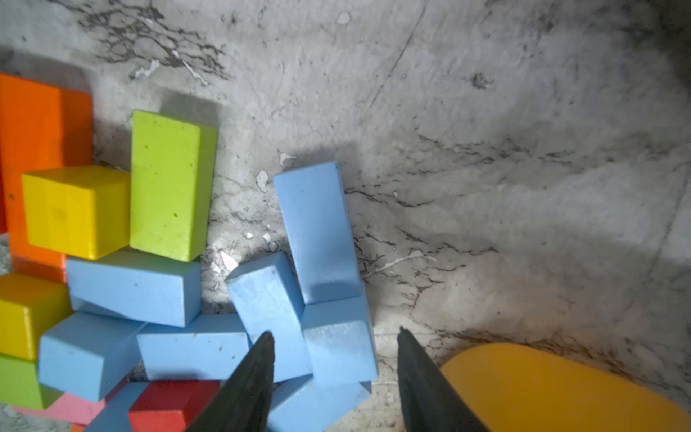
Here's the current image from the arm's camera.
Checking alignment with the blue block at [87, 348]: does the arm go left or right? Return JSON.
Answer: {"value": "left"}
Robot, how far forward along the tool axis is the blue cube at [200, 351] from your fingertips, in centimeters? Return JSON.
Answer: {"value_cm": 2.1}
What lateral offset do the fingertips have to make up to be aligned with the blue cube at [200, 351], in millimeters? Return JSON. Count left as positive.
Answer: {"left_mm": 74}
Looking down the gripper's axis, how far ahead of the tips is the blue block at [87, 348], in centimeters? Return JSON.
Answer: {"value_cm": 1.1}
